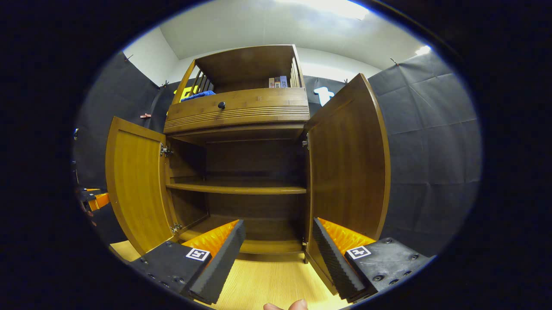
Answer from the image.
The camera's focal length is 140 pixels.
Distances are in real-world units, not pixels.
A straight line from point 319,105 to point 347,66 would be 1041 millimeters long.
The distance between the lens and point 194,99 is 445 millimeters.
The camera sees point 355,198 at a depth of 168 millimeters.
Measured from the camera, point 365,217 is 138 millimeters away.
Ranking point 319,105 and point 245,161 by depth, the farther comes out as point 319,105.
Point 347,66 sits 1228 millimeters from the camera.
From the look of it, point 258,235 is 526 millimeters from the camera.
